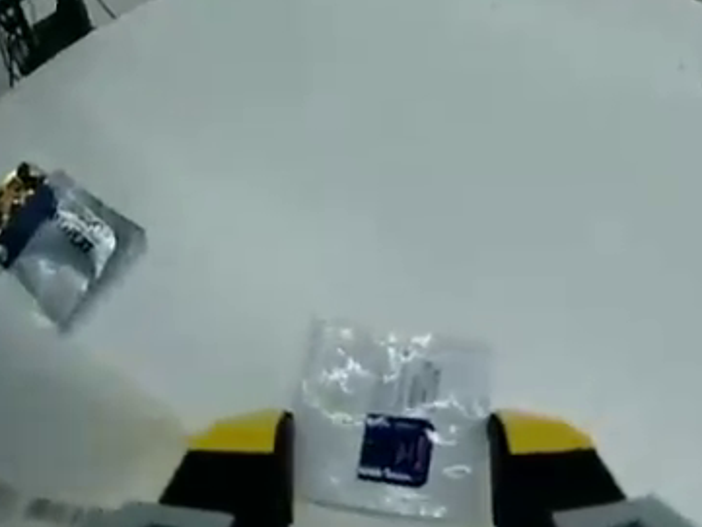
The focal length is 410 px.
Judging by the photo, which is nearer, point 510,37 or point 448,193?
point 448,193

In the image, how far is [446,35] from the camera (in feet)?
0.94

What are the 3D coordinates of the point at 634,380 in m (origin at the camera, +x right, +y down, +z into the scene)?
(0.103, 0.046, 0.120)

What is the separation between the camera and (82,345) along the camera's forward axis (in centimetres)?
14.8

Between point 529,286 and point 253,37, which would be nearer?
point 529,286

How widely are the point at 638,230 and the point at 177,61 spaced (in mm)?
357

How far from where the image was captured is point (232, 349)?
0.475 feet

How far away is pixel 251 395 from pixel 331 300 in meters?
0.05

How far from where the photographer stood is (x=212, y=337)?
0.486 feet

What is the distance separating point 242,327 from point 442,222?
0.09 m

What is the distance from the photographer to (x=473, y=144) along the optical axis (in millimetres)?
201

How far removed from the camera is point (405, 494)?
0.11 metres

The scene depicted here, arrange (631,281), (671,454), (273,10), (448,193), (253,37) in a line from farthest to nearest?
(273,10) > (253,37) > (448,193) > (631,281) > (671,454)

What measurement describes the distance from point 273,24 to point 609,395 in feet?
1.23

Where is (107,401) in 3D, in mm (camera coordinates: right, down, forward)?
(-96, 55, 133)

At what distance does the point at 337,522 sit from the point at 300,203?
0.436ft

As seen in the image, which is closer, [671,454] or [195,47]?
[671,454]

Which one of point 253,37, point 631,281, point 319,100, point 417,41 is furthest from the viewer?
point 253,37

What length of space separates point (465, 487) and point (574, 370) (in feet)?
0.19

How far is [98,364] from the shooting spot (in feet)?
0.47

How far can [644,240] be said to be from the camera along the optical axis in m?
0.16

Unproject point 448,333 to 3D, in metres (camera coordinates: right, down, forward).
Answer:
(0.034, 0.025, 0.142)

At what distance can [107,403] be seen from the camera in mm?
133
